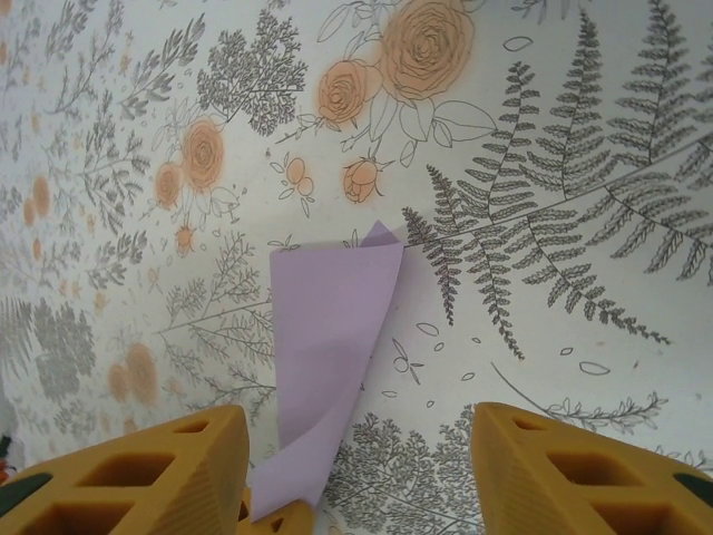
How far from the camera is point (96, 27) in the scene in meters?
0.320

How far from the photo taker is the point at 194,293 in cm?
27.1

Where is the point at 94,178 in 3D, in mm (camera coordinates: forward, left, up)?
(342, 207, 69)

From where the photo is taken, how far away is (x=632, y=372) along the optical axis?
13.3 centimetres

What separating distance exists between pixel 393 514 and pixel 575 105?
0.581ft

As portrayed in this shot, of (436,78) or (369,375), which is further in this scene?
(369,375)

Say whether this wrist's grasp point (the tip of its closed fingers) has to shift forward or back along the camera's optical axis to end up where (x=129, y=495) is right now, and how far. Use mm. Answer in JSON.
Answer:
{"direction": "back", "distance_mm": 34}

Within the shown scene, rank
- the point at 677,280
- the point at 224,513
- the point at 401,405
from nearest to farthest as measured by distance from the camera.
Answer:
the point at 224,513 < the point at 677,280 < the point at 401,405

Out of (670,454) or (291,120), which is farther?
(291,120)

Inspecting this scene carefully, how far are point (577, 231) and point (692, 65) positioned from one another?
0.173 ft

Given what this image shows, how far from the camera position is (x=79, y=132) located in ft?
1.152

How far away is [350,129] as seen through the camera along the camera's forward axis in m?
0.189

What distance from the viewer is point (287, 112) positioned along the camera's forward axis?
0.692 ft

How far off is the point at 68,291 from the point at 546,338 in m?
0.408

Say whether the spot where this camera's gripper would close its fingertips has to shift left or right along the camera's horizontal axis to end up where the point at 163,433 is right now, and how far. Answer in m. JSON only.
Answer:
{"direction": "left", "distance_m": 0.035}

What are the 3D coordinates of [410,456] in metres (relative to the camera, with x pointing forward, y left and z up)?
(0.185, -0.022, -0.080)

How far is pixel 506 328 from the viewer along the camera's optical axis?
0.156 metres

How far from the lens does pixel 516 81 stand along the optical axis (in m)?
0.147

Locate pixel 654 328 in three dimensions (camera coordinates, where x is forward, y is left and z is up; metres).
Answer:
(0.129, -0.088, -0.018)

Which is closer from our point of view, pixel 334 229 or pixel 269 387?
pixel 334 229

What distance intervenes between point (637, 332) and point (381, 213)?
0.329ft

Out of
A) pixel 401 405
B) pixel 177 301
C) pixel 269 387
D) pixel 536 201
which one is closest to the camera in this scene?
pixel 536 201

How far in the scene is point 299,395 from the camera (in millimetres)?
216

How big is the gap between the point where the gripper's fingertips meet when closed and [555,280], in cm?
8.8

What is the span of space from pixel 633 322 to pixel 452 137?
0.282ft

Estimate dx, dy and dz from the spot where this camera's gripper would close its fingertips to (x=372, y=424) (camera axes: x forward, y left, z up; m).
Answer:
(0.102, -0.006, -0.036)

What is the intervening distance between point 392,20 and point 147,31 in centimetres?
19.1
